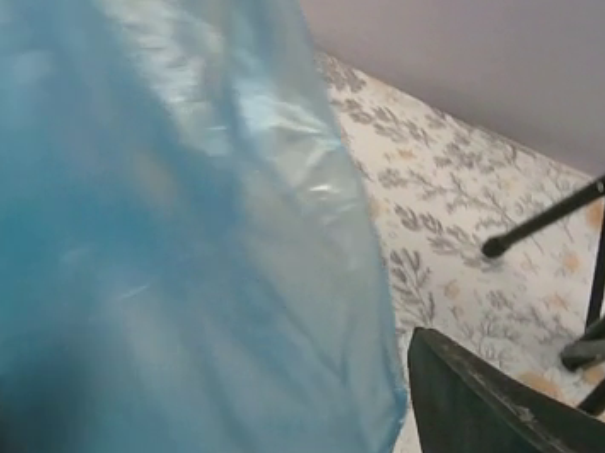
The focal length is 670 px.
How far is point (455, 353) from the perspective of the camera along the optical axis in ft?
0.422

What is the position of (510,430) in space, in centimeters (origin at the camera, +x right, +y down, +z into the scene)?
(2.9, 2.8, 9.3)

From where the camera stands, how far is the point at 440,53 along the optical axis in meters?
0.667

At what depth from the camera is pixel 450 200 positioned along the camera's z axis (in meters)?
0.623

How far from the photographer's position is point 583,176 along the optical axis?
2.173ft

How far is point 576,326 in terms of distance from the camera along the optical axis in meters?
0.563

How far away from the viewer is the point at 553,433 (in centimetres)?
9.0

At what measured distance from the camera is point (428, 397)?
13.8 centimetres

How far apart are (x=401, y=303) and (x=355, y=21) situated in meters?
0.302

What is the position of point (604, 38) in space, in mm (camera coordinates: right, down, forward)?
(251, -157, 580)

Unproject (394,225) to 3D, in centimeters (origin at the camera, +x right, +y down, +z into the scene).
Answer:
(8.0, 0.0, 59.9)

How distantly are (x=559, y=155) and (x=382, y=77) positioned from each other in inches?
7.56

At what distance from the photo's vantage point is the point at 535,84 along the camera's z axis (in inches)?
25.21

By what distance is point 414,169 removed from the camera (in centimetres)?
63.8
